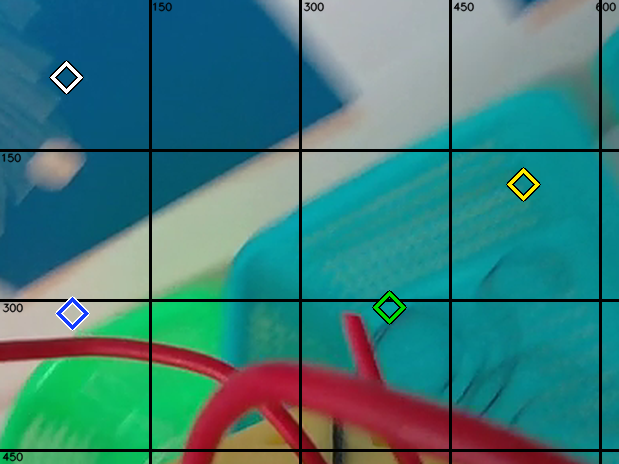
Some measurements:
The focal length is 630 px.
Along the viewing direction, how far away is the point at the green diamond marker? Roughly 480 mm from the viewpoint.
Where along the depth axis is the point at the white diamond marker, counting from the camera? It's 438 mm away.
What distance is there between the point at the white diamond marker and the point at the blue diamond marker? ~297 mm
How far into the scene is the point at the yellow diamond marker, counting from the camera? Around 411 mm.
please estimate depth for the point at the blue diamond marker Depth: 652 mm.
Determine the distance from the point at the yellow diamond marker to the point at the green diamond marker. It comes to 139 mm.
